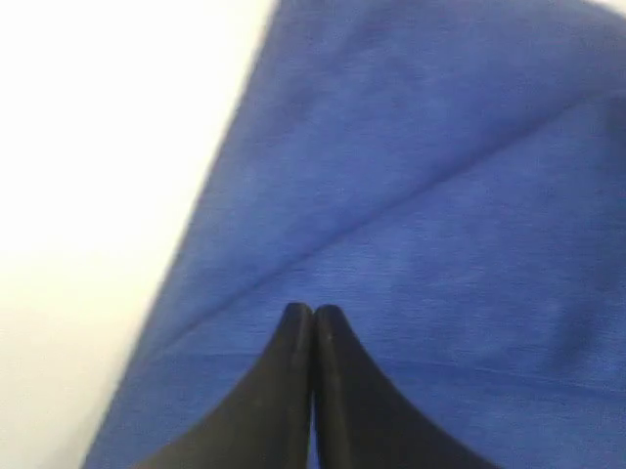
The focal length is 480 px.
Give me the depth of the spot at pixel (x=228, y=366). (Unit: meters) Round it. 0.18 meters
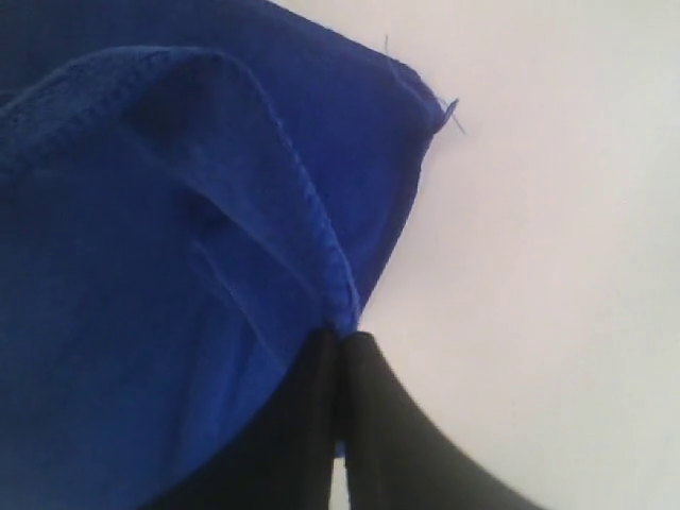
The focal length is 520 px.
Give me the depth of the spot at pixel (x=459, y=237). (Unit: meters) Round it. 0.28 meters
